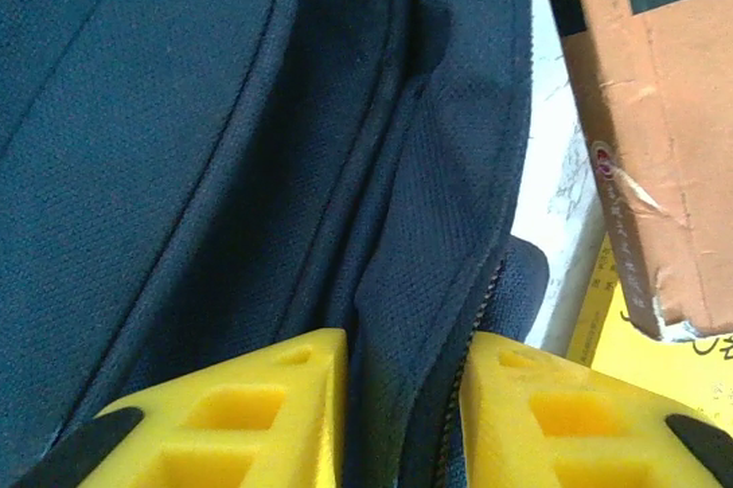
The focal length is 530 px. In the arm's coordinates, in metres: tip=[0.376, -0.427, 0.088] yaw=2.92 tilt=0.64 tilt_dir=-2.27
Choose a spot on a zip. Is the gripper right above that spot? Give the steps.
Zip: at (439, 479)
Spot straight below the gripper: (405, 359)
Error right in the image ≈ 0.002 m
Error up in the image ≈ -0.018 m
Image right, in the arm's axes = (cos(yaw), sin(yaw)) = (cos(2.92), sin(2.92)) = (-0.976, 0.220)
Image up, in the arm's axes = (-sin(yaw), cos(yaw)) = (-0.220, -0.976)
Move = error right × image right + error up × image up = 0.002 × (-0.976, 0.220) + (-0.018) × (-0.220, -0.976) = (0.002, 0.018) m
Target = tip + move = (0.376, -0.427) + (0.002, 0.018) = (0.378, -0.409) m
Length of the move = √(0.002² + 0.018²) = 0.018 m
Lined up (within 0.02 m)? 0.018 < 0.02, so yes
